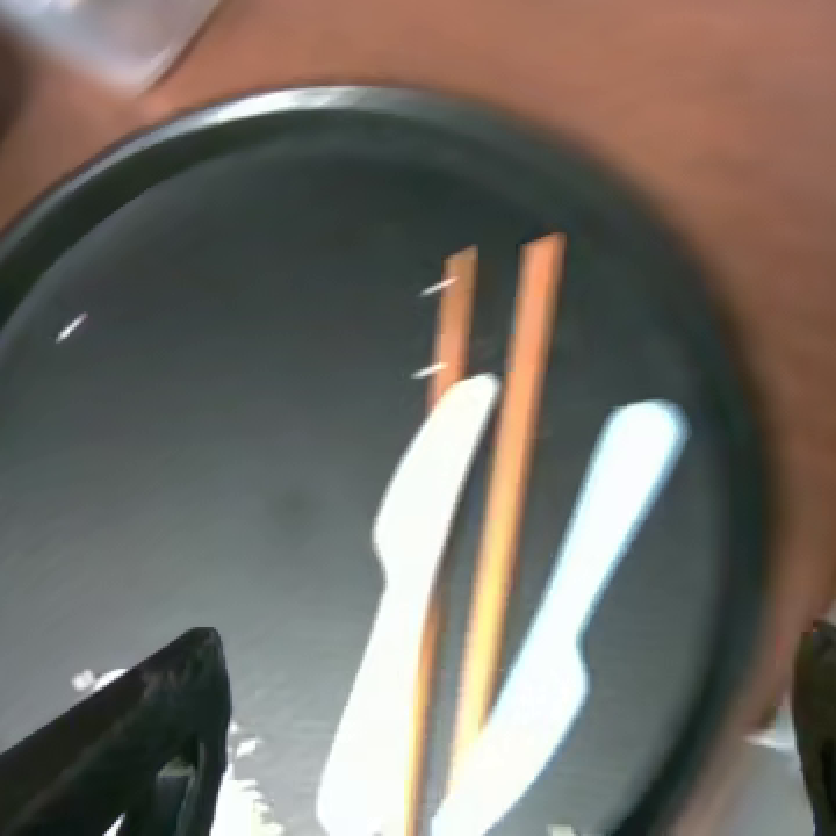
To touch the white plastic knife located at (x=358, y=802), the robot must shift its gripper 55mm to the left, 171mm down and 118mm forward.
